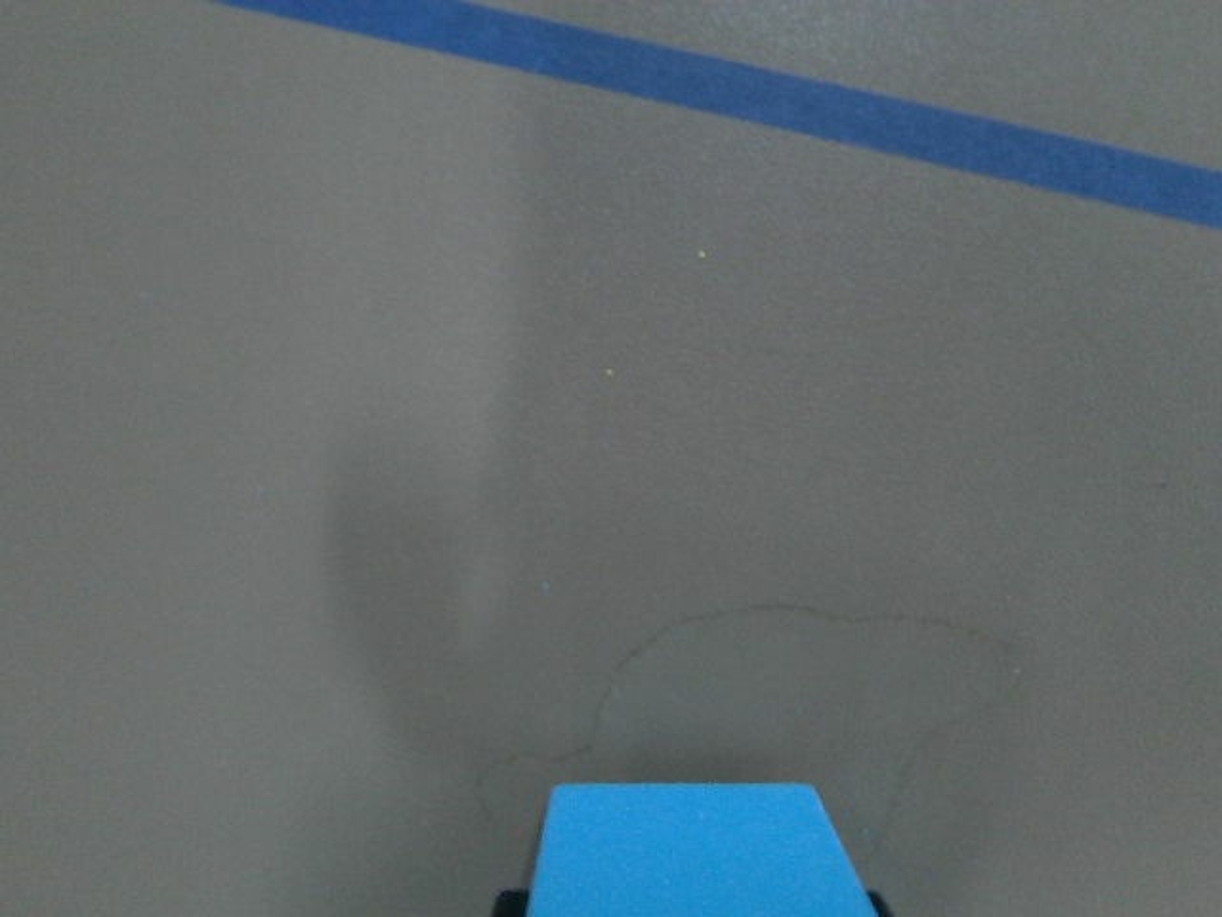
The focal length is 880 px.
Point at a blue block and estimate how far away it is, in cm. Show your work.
Position in the image: (631, 849)
Edge pixels: (541, 850), (842, 850)
Span in the image = 842 - 541 = 301 px
Physical span ≈ 4.8 cm
Depth = focal length · physical span / span in the image = 880 · 4.8 / 301 = 14.0 cm
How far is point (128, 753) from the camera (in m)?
0.175
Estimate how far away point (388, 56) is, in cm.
16.3
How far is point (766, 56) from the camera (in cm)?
16.1
